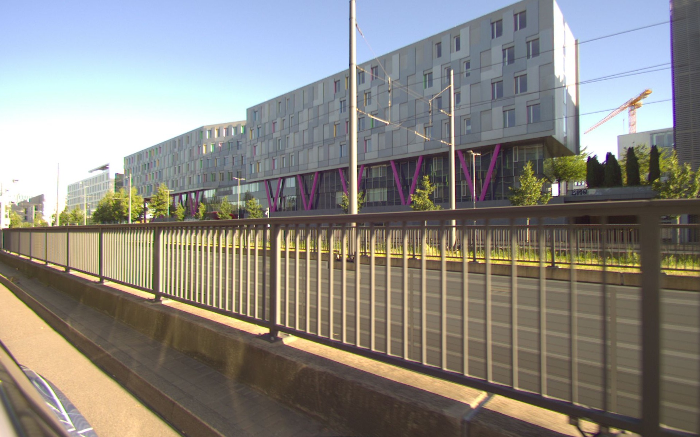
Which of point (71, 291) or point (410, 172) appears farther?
point (410, 172)

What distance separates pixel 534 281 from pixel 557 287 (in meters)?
0.50

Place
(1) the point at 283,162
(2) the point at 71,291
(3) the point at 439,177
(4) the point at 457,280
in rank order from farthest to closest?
(1) the point at 283,162
(3) the point at 439,177
(4) the point at 457,280
(2) the point at 71,291

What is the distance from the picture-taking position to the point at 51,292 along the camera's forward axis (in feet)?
25.4

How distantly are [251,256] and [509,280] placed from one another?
11.5 meters

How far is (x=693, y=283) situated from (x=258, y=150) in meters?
77.0

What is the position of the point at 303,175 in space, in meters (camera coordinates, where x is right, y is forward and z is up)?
(-7.83, 68.42, 7.61)

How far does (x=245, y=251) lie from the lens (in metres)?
17.2

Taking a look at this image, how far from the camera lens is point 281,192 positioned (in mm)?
74135

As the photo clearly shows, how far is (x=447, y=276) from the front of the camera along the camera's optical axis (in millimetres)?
10273

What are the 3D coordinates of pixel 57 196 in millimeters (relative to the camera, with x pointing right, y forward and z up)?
(-36988, 46890, 2549)

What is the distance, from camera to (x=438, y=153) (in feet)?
163

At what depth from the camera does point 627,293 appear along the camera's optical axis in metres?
7.60

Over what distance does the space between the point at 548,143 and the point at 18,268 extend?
4967cm

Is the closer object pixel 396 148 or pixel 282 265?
pixel 282 265

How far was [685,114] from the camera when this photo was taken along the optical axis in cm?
3354

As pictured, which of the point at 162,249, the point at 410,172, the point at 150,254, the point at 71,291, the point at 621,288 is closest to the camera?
the point at 162,249

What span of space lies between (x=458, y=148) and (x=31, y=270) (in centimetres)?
4582

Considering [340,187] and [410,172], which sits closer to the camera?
[410,172]

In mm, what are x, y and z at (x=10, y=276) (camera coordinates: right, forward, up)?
(-10081, 10976, -1757)

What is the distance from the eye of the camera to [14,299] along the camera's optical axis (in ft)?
26.0

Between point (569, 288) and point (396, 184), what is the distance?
46.8 meters

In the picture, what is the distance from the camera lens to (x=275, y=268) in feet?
51.0
